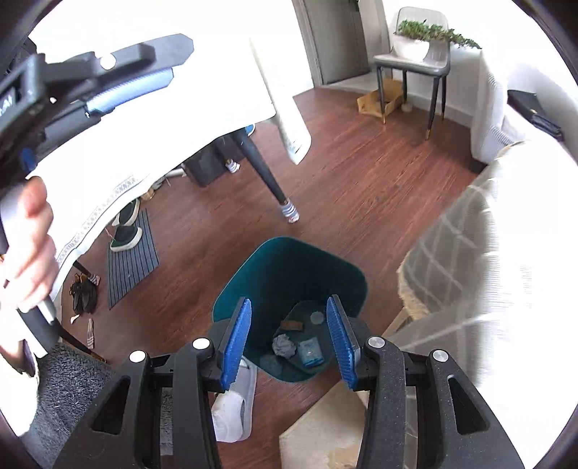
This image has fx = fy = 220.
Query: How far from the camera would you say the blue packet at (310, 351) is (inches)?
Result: The blue packet at (310, 351) sits about 20.4 inches away.
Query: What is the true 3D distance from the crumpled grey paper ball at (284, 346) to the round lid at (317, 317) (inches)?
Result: roughly 4.8 inches
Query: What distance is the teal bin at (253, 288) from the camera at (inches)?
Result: 17.9 inches or so.
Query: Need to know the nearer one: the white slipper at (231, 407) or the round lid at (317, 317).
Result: Closer: the white slipper
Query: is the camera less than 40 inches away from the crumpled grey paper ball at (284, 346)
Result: Yes
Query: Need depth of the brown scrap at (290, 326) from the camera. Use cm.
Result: The camera is 58.5 centimeters from the brown scrap at (290, 326).
